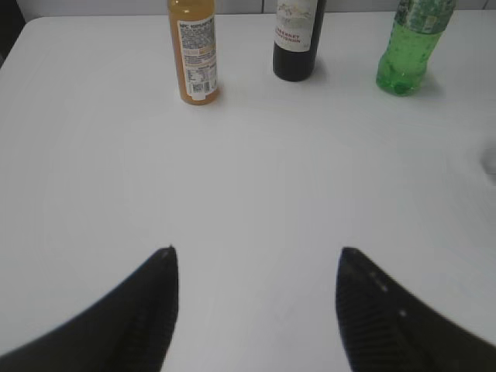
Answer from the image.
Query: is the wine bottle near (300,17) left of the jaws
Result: no
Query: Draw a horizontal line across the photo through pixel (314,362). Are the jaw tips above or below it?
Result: above
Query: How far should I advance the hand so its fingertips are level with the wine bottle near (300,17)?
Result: ~39.8 cm
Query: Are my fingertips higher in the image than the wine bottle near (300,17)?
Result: no
